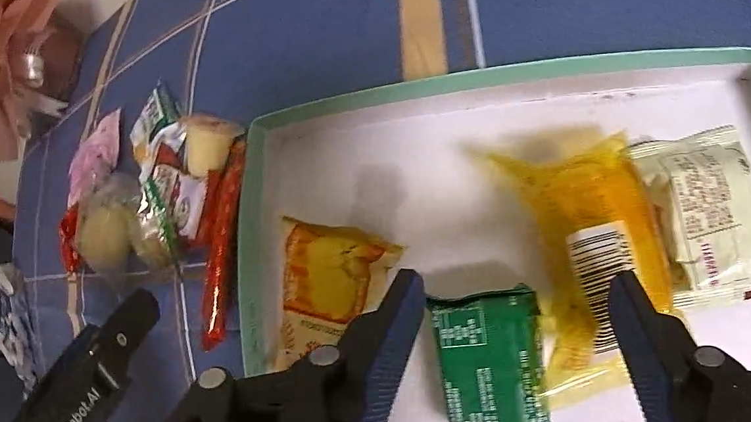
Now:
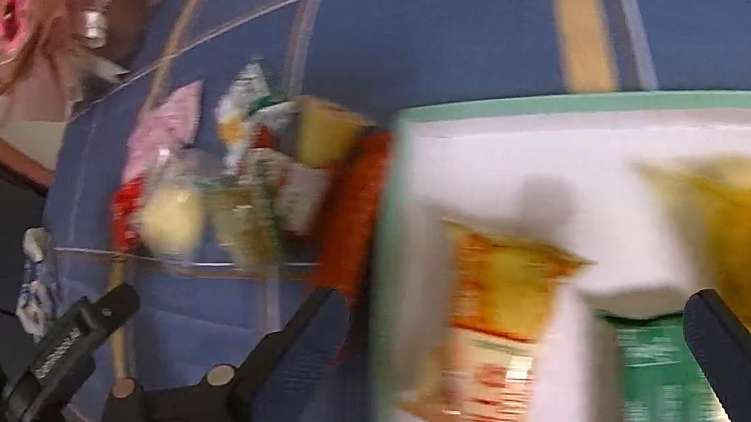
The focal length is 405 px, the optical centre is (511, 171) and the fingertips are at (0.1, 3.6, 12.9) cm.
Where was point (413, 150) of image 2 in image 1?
[261, 154]
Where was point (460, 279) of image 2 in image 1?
[289, 266]
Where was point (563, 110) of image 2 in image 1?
[383, 101]
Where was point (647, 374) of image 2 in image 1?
[460, 356]
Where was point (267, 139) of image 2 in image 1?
[165, 156]
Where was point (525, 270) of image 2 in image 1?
[340, 256]
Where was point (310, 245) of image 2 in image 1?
[199, 247]
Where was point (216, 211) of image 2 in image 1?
[130, 226]
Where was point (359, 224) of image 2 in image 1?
[224, 224]
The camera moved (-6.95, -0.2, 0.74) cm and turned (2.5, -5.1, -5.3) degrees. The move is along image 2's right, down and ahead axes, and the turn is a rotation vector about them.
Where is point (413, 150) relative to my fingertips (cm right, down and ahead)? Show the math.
Match in image 1: (261, 154)
Lens distortion: too large to triangulate
Depth ≈ 20.7 cm
Right of the camera = (x - centre x) * depth / focal length = (413 - 511) * 20.7 / 405 = -5.0 cm
Down from the camera = (y - centre y) * depth / focal length = (150 - 171) * 20.7 / 405 = -1.1 cm
Offset = (right, down, depth) - fingertips = (-5.0, -1.1, 20.7) - (0.1, 3.6, 12.9) = (-5.1, -4.7, 7.8) cm
Between the fingers? no
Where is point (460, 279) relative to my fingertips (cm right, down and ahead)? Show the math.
Match in image 1: (289, 266)
Lens distortion: too large to triangulate
Depth ≈ 15.8 cm
Right of the camera = (x - centre x) * depth / focal length = (460 - 511) * 15.8 / 405 = -2.0 cm
Down from the camera = (y - centre y) * depth / focal length = (279 - 171) * 15.8 / 405 = 4.2 cm
Offset = (right, down, depth) - fingertips = (-2.0, 4.2, 15.8) - (0.1, 3.6, 12.9) = (-2.1, 0.6, 2.9) cm
Between the fingers? no
